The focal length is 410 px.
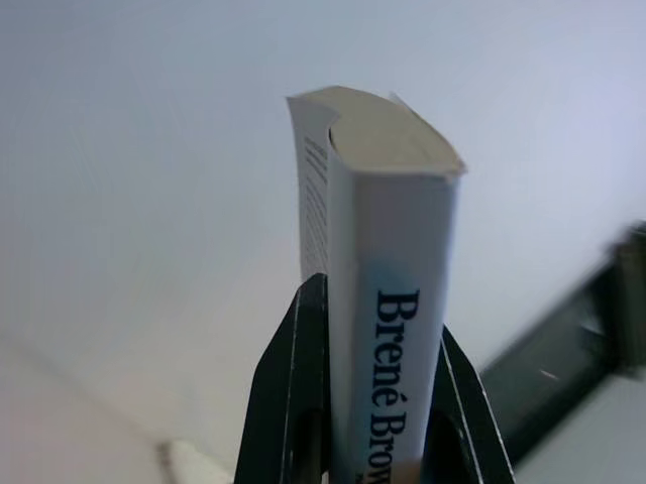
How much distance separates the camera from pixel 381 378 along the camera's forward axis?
0.060 metres

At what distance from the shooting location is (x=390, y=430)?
0.063m

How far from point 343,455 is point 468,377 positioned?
0.083ft

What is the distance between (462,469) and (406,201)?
0.041 metres

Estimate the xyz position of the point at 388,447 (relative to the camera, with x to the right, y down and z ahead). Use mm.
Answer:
(10, 33, 64)

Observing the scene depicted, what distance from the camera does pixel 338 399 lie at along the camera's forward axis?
0.065 meters

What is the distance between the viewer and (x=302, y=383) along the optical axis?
6.8 cm

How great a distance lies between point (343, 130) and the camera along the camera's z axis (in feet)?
0.226

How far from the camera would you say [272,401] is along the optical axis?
0.065m

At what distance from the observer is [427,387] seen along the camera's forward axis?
0.061 meters

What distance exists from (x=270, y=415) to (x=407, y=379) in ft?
0.073

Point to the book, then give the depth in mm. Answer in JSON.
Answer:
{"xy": [389, 303], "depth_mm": 58}

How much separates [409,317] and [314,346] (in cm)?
2.1

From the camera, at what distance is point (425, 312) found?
5.9 cm

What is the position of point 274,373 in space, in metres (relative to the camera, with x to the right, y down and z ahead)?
(-0.009, 0.023, 0.069)
